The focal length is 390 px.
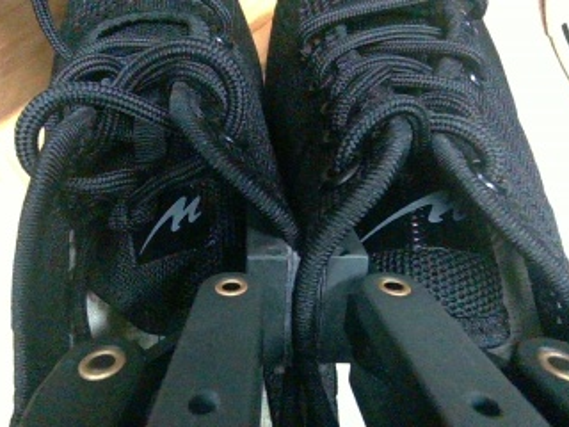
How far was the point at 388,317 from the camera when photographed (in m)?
0.067

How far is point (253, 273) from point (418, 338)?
0.034 meters

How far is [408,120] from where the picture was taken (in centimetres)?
8.7

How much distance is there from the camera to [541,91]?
23.6cm

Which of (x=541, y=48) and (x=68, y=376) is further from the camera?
(x=541, y=48)

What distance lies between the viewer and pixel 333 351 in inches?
3.33

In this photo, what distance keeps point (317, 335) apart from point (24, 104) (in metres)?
0.232

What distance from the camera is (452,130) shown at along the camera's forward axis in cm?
8.8

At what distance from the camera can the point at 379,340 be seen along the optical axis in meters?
0.066

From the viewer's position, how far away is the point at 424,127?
8.6cm

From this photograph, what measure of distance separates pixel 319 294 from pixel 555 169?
0.664 feet

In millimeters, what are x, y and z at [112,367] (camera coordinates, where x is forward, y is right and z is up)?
(57, -26, -23)

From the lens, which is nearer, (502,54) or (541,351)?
(541,351)

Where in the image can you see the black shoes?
(260, 168)

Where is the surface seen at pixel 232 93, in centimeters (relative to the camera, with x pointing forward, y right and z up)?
(9.3, -1.3, 2.9)

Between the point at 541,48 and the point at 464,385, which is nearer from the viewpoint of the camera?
the point at 464,385

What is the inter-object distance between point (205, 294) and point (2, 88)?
236 mm

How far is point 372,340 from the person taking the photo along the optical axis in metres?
0.069
